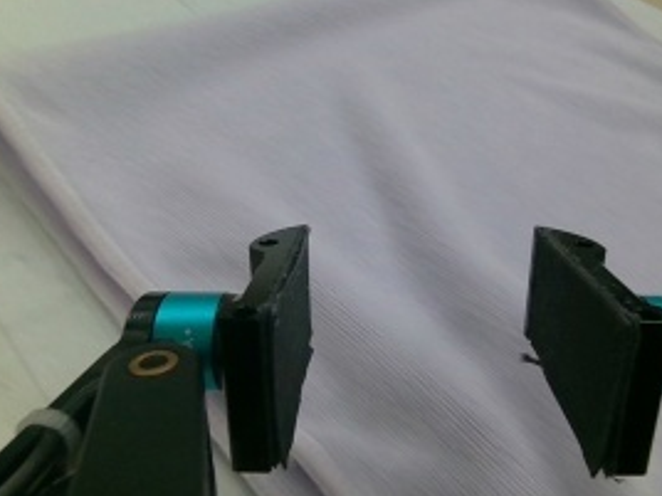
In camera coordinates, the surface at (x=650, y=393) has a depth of 2.7 in.
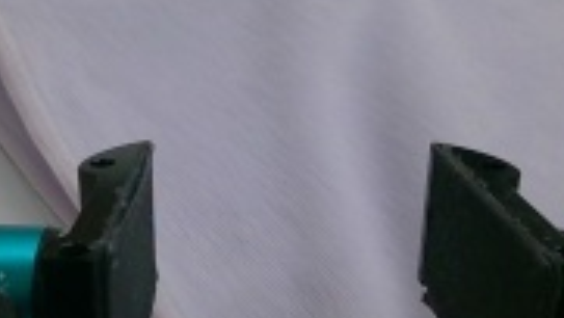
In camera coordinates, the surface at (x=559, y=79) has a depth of 11.2 in.
